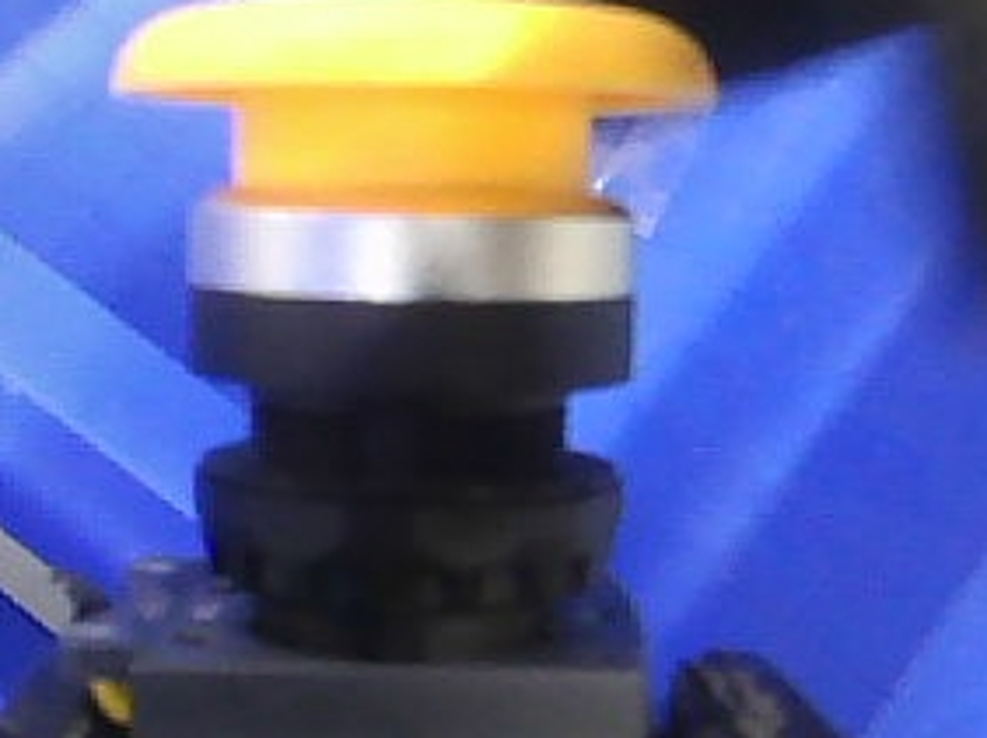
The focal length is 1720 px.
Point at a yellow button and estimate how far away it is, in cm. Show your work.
Position in the image: (379, 99)
Endpoints: (127, 92), (687, 110)
Size in the image = sqrt((687 - 127)^2 + (110 - 92)^2) = 560 px
True size ≈ 3.7 cm
Distance from the camera = focal length * true size / size in the image = 1720 * 3.7 / 560 = 11.4 cm
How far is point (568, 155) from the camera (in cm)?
11.1
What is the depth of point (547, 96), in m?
0.108
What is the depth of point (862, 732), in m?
0.370
